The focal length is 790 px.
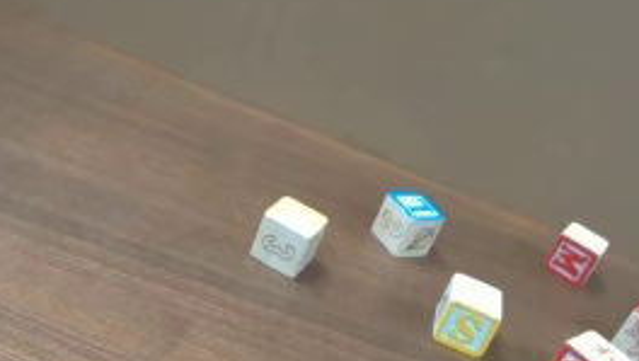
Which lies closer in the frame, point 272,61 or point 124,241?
point 124,241

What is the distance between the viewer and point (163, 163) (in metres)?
0.51

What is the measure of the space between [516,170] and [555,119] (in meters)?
0.05

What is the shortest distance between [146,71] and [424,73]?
0.714ft

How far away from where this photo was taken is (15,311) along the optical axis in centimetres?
35.2

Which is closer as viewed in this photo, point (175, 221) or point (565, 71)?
point (175, 221)

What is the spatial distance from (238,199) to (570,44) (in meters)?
0.26

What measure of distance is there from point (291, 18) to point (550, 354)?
304mm

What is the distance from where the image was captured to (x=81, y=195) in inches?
17.69

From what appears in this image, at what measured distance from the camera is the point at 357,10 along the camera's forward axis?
0.58 m

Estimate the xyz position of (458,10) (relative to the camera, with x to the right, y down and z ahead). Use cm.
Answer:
(10.0, -12.2, 57.2)

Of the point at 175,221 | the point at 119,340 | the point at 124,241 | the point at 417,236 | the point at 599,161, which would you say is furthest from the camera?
the point at 599,161

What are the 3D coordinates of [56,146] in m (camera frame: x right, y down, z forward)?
(-0.164, -0.021, 0.487)

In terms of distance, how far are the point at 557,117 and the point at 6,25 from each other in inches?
16.89

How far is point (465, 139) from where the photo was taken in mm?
614

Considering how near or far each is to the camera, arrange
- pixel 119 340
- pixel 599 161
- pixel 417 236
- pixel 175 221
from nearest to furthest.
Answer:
1. pixel 119 340
2. pixel 175 221
3. pixel 417 236
4. pixel 599 161

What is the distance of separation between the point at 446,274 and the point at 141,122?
0.766 ft

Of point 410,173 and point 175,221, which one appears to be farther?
point 410,173

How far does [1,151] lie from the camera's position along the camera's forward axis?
1.512 ft

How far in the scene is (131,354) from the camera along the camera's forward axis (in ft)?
1.16

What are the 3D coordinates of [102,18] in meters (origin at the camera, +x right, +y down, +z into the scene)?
(-0.172, -0.128, 0.624)

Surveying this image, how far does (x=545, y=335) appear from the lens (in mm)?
487

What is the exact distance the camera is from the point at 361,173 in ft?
1.96
